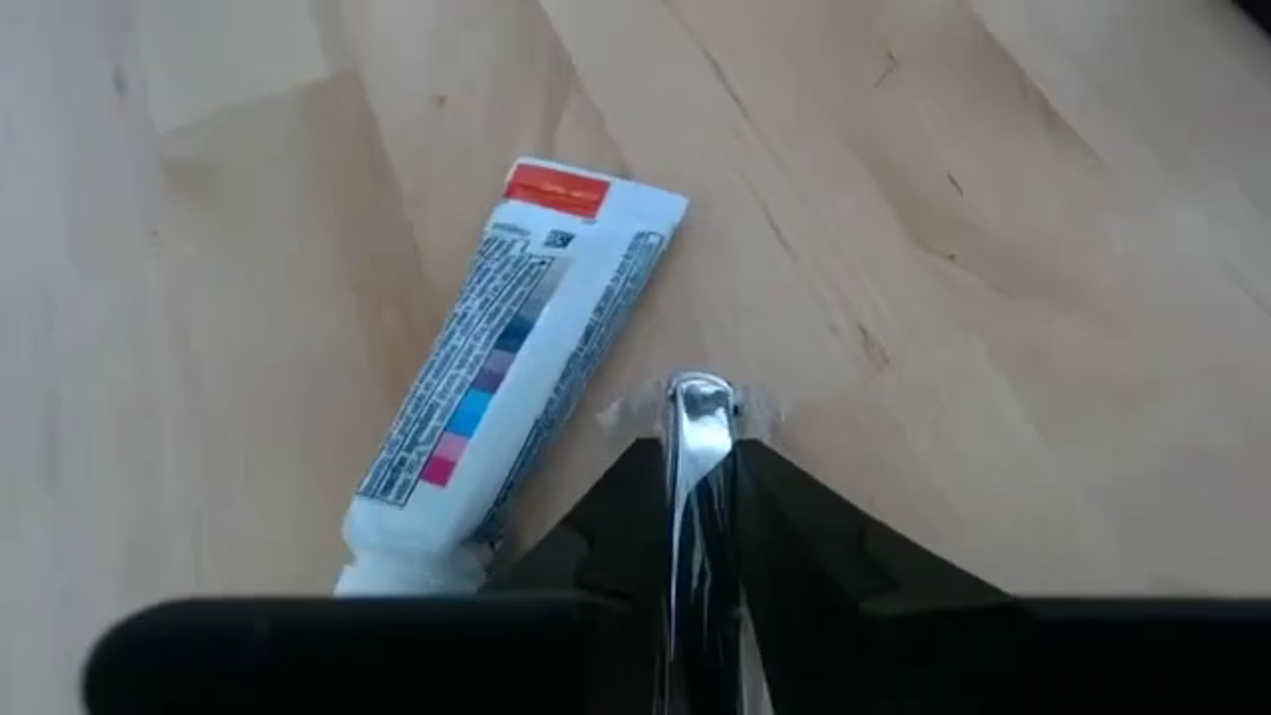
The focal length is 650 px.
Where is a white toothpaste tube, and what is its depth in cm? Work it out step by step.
Pixel: (521, 354)
Edge pixels: (429, 356), (565, 421)
Size in pixels = √((565 − 429)² + (421 − 356)²) = 151 px
Real size ≈ 2.1 cm
Distance from the camera = focal length × real size / size in pixels = 650 × 2.1 / 151 = 9.0 cm
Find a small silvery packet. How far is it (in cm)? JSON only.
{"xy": [700, 422], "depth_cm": 9.7}
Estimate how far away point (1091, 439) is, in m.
0.100
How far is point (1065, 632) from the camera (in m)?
0.035
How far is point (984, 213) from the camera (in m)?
0.113
